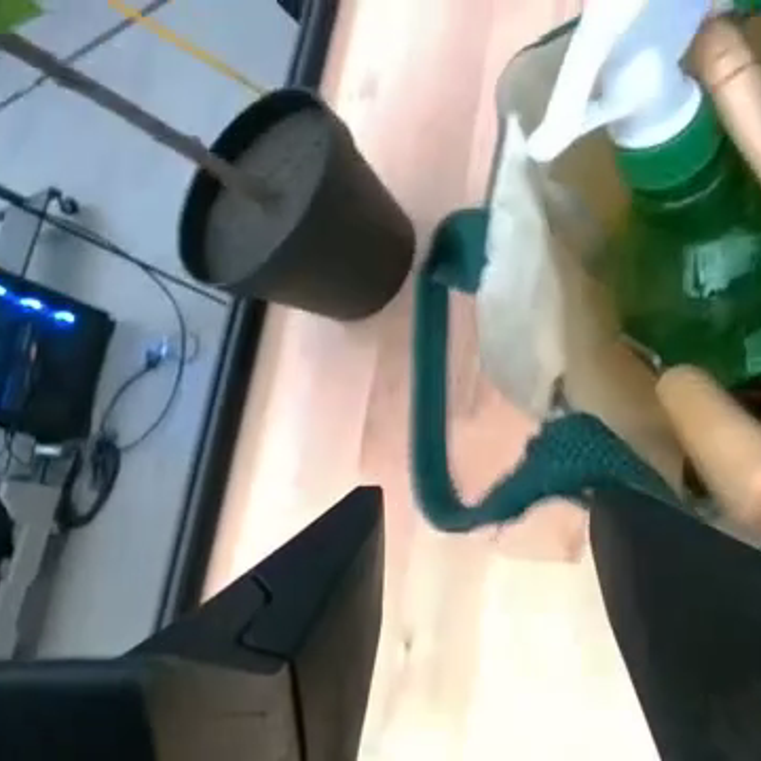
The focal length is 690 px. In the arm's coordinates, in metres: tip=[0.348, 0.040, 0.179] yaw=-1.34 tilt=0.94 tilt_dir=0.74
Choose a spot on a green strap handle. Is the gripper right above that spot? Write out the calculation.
Green strap handle: pixel (578, 457)
Where the gripper would land: (734, 616)
Gap right in the picture: about 0.000 m
Gap up in the picture: about 0.021 m
Picture right, in the arm's axes = (cos(yaw), sin(yaw)) = (cos(-1.34), sin(-1.34)) = (0.229, -0.973)
Picture up, in the arm's axes = (-sin(yaw), cos(yaw)) = (0.973, 0.229)
Move = gap right * picture right + gap up * picture up = 0.000 * (0.229, -0.973) + 0.021 * (0.973, 0.229) = (0.020, 0.005) m
Target = tip + move = (0.348, 0.040) + (0.020, 0.005) = (0.368, 0.045) m
Distance to move = sqrt(0.020^2 + 0.005^2) = 0.021 m
Lined up (within 0.02 m)? 0.021 >= 0.02, so no
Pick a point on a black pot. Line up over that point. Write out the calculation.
Black pot: pixel (311, 250)
Where the gripper would land: (734, 616)
Gap right in the picture: about -0.154 m
Gap up in the picture: about 0.182 m
Picture right, in the arm's axes = (cos(yaw), sin(yaw)) = (cos(-1.34), sin(-1.34)) = (0.229, -0.973)
Picture up, in the arm's axes = (-sin(yaw), cos(yaw)) = (0.973, 0.229)
Move = gap right * picture right + gap up * picture up = -0.154 * (0.229, -0.973) + 0.182 * (0.973, 0.229) = (0.142, 0.192) m
Target = tip + move = (0.348, 0.040) + (0.142, 0.192) = (0.490, 0.232) m
Distance to move = sqrt(0.142^2 + 0.192^2) = 0.239 m
Lined up already (within 0.02 m)? 0.239 >= 0.02, so no
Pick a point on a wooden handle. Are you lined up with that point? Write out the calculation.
Wooden handle: pixel (743, 466)
Where the gripper would land: (734, 616)
Gap right in the picture: about 0.028 m
Gap up in the picture: about 0.023 m
Picture right, in the arm's axes = (cos(yaw), sin(yaw)) = (cos(-1.34), sin(-1.34)) = (0.229, -0.973)
Picture up, in the arm's axes = (-sin(yaw), cos(yaw)) = (0.973, 0.229)
Move = gap right * picture right + gap up * picture up = 0.028 * (0.229, -0.973) + 0.023 * (0.973, 0.229) = (0.029, -0.022) m
Target = tip + move = (0.348, 0.040) + (0.029, -0.022) = (0.377, 0.018) m
Distance to move = sqrt(0.029^2 + (-0.022)^2) = 0.036 m
Lined up (within 0.02 m)? 0.036 >= 0.02, so no
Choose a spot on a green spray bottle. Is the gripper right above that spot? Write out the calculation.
Green spray bottle: pixel (696, 263)
Where the gripper would land: (734, 616)
Gap right in the picture: about 0.025 m (measured in the arm's xy plane; from this camera angle, the point appears left of the landing spot)
Gap up in the picture: about 0.096 m
Picture right, in the arm's axes = (cos(yaw), sin(yaw)) = (cos(-1.34), sin(-1.34)) = (0.229, -0.973)
Picture up, in the arm's axes = (-sin(yaw), cos(yaw)) = (0.973, 0.229)
Move = gap right * picture right + gap up * picture up = 0.025 * (0.229, -0.973) + 0.096 * (0.973, 0.229) = (0.099, -0.002) m
Target = tip + move = (0.348, 0.040) + (0.099, -0.002) = (0.447, 0.038) m
Distance to move = sqrt(0.099^2 + (-0.002)^2) = 0.099 m
Lined up (within 0.02 m)? 0.099 >= 0.02, so no
